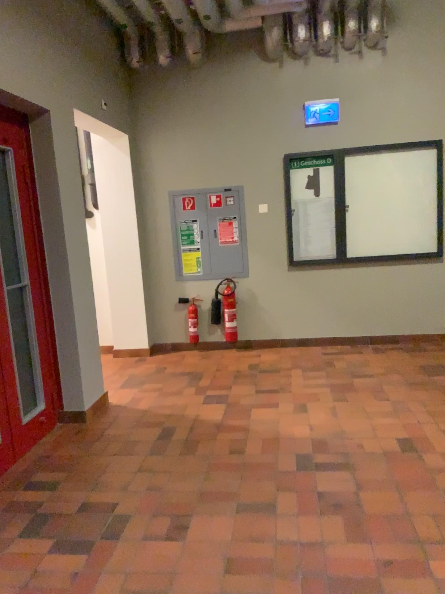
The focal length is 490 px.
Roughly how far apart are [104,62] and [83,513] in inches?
146

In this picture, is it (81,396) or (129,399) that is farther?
(129,399)

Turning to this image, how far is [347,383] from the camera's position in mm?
4047

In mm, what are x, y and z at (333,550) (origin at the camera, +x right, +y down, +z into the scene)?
(470, 1084, 2068)

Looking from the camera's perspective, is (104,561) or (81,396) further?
(81,396)

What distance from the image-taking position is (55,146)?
3.36m

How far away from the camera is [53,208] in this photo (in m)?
3.41

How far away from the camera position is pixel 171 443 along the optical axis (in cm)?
316

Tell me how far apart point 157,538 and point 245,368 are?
8.18ft

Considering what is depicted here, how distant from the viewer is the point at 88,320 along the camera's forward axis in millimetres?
3787

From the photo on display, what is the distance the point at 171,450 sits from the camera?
10.0 ft

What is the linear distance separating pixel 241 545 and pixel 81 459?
1281 mm

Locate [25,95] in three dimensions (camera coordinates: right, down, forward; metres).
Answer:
(-1.18, -1.17, 2.97)

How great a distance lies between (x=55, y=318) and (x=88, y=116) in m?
1.71

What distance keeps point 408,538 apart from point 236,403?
1.80 metres

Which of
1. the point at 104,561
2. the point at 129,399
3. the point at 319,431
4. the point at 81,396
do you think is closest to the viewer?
the point at 104,561

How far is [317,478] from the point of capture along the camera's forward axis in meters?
2.62

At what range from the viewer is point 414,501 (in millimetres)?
2381

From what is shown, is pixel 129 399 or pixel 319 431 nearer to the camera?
pixel 319 431

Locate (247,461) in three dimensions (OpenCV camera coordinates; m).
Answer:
(0.15, 0.99, 2.85)

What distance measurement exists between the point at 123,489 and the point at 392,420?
1788 mm

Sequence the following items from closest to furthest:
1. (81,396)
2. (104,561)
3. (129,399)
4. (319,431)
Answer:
(104,561) < (319,431) < (81,396) < (129,399)

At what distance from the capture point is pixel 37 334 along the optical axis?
346cm
